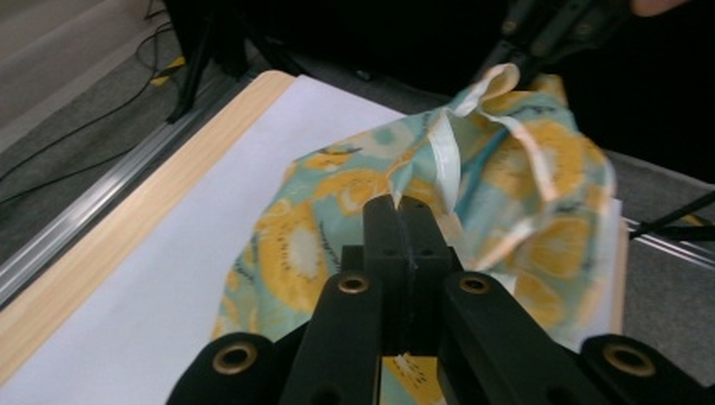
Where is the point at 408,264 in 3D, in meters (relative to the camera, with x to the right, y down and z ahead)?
(0.012, 0.014, 0.081)

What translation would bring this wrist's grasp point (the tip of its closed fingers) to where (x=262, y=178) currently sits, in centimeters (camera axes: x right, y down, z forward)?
(-13.1, -3.7, 35.2)

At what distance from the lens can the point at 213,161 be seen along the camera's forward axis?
1.572 ft

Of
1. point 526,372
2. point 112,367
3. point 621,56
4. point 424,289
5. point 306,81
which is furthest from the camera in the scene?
point 621,56

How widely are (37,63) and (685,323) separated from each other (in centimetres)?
231.9

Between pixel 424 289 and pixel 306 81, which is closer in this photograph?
pixel 424 289

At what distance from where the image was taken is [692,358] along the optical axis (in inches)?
40.90

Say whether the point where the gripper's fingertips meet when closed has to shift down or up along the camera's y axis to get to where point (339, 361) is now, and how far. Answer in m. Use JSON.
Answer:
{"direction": "down", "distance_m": 0.017}

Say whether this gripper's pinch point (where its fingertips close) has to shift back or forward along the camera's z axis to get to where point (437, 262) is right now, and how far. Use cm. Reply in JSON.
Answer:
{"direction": "back", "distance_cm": 3.3}

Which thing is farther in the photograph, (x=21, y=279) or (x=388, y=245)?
(x=21, y=279)

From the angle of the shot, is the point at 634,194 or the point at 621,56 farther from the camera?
the point at 634,194

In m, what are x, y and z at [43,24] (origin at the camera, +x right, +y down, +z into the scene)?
(-1.087, -0.615, 1.259)

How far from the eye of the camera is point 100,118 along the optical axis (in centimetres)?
131.5

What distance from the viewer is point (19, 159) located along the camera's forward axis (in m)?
1.20

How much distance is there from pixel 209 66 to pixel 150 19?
37.7 centimetres

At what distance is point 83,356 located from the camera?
0.34 m

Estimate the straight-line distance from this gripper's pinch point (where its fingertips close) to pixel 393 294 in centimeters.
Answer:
3.5

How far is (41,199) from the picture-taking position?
1.12 metres

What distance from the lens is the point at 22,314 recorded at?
36.0cm

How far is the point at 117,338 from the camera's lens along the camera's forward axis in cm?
34.8

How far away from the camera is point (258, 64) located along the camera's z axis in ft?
5.04

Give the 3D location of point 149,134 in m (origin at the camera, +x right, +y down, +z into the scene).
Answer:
(-0.740, -0.242, 1.296)

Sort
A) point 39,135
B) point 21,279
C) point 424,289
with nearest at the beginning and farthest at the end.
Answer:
1. point 424,289
2. point 21,279
3. point 39,135

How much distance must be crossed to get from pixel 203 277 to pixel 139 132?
1.15 meters

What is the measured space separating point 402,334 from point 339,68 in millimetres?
1583

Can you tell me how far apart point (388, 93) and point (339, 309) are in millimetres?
1513

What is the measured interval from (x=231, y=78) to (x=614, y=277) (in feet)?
4.78
